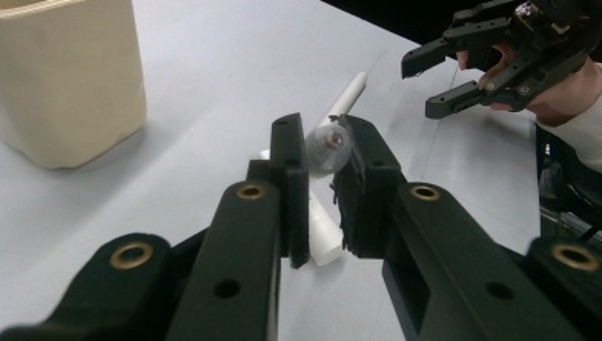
Measured from the camera, the closer of the surface at column 323, row 46 and the surface at column 103, row 257 is the surface at column 103, row 257.
From the lens, the surface at column 106, row 112 is about 20.8 centimetres away.
By my estimate, the surface at column 271, row 200 is 7.9 centimetres from the camera.
